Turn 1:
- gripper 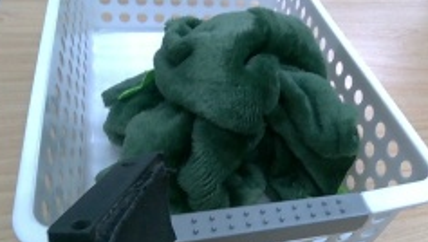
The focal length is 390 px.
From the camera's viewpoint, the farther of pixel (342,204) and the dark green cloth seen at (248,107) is the dark green cloth seen at (248,107).
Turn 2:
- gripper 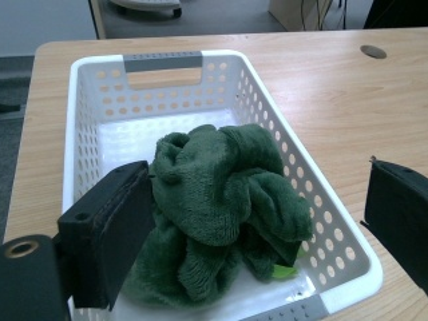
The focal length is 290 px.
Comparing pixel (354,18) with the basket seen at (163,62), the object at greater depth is pixel (354,18).
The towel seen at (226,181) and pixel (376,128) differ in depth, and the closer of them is the towel seen at (226,181).
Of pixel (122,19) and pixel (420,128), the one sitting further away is pixel (122,19).
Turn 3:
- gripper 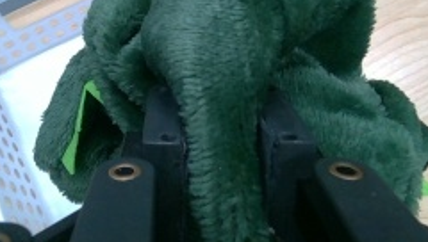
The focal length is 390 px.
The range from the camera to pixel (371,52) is 14.0 in.
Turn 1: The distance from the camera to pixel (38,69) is 7.6 in.
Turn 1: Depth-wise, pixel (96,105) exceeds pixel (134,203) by 8.1 in.
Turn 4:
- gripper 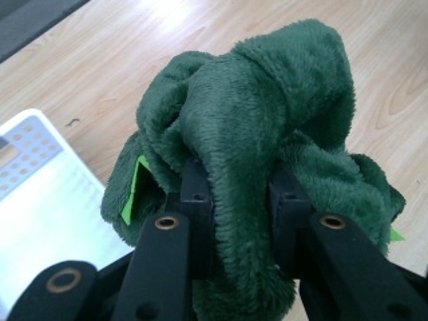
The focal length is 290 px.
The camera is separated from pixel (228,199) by 3.0 in.
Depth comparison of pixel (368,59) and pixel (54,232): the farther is pixel (368,59).
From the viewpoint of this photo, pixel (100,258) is 11.8 in away.
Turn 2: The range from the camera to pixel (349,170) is 12.3 in.
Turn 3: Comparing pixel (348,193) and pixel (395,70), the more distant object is pixel (395,70).
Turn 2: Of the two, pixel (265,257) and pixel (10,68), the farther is pixel (10,68).
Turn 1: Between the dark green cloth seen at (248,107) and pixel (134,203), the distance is 3.9 in.
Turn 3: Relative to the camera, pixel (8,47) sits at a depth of 12.1 in.
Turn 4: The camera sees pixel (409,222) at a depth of 12.1 in.
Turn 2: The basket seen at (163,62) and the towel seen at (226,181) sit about 6.8 in from each other.
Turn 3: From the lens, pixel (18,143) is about 11.9 in away.
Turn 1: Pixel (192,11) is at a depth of 13.8 in.
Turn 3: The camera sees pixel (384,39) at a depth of 14.2 in.
